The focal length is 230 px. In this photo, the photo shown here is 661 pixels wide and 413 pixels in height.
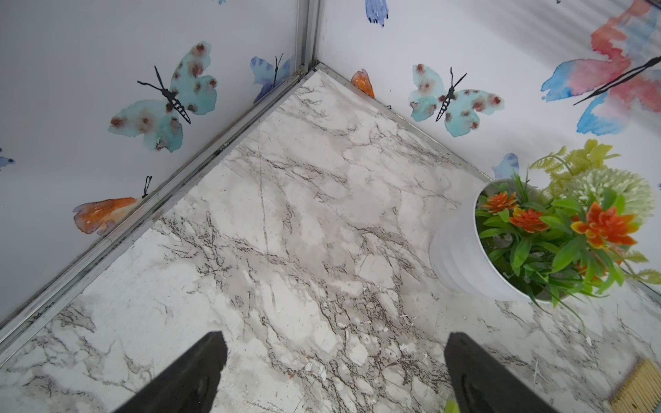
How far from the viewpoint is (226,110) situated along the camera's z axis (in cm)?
39.4

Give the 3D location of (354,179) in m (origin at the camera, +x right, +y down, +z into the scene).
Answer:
(0.033, -0.046, 0.370)

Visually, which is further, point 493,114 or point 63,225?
point 493,114

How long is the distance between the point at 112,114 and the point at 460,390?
1.214ft

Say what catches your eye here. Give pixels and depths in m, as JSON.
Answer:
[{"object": "plant", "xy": [465, 257], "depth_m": 0.253}]

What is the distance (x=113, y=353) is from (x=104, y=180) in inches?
7.32

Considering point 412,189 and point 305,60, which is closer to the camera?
point 412,189

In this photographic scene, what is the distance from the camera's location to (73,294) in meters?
0.25

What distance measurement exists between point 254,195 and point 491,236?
0.29 m

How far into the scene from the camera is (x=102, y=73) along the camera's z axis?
0.23 meters

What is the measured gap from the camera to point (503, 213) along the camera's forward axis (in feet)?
0.73

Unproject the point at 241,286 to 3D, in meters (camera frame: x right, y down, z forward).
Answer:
(-0.112, 0.086, 0.282)

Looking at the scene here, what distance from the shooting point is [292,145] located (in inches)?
14.58

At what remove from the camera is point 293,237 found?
316mm

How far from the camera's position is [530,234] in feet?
0.69

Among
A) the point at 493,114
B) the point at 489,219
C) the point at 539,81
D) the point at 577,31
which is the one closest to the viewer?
the point at 489,219

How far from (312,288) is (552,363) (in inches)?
13.84

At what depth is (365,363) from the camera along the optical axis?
27.8 centimetres
